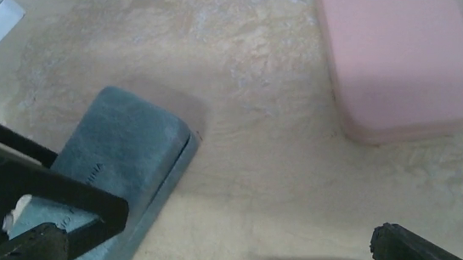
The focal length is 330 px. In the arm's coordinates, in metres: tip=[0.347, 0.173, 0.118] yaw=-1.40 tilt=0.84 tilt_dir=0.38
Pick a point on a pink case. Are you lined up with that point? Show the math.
Pink case: at (408, 78)
Going straight down, the gripper lands at: (262, 249)
Gap right in the image ≈ 0.083 m
Gap up in the image ≈ 0.082 m
Image right, in the arm's axes = (cos(yaw), sin(yaw)) = (cos(-1.40), sin(-1.40)) = (0.170, -0.985)
Image up, in the arm's axes = (-sin(yaw), cos(yaw)) = (0.985, 0.170)
Move = gap right × image right + gap up × image up = 0.083 × (0.170, -0.985) + 0.082 × (0.985, 0.170) = (0.095, -0.068) m
Target = tip + move = (0.347, 0.173) + (0.095, -0.068) = (0.442, 0.105) m
Distance to move = √(0.095² + (-0.068)²) = 0.117 m
Lined up (within 0.02 m)? 0.117 ≥ 0.02, so no
